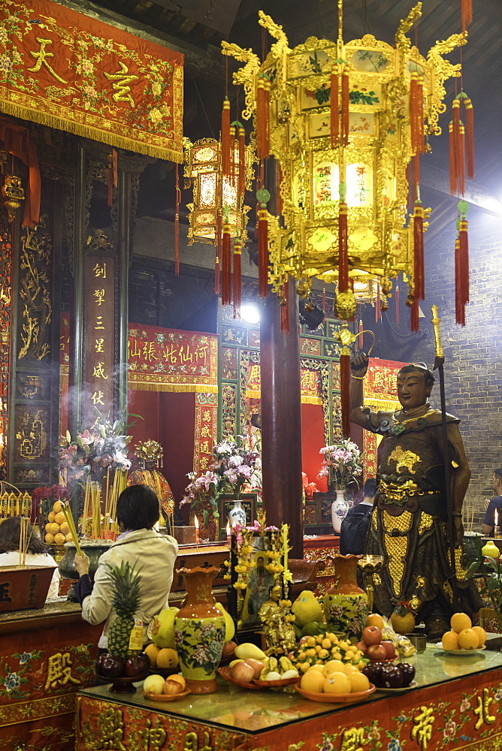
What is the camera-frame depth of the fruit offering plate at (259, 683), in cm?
241.2
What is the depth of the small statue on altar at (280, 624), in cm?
268.2
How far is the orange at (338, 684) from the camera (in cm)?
227.3
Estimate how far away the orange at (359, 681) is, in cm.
231.1
